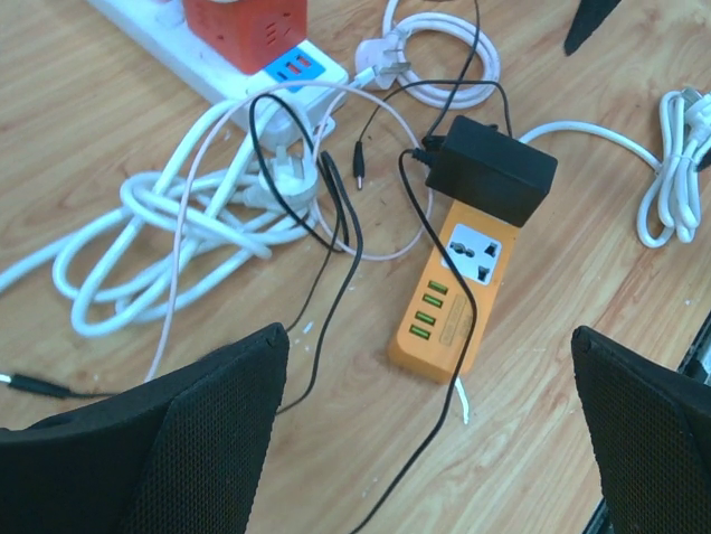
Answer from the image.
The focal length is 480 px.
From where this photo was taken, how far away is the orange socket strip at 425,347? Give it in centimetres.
28.5 centimetres.
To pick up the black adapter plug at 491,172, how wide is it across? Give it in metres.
0.050 metres.
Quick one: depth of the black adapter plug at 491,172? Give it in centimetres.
29.4 centimetres.
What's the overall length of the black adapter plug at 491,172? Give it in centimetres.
7.0 centimetres.
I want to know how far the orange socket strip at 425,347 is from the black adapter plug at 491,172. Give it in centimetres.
11.2 centimetres.
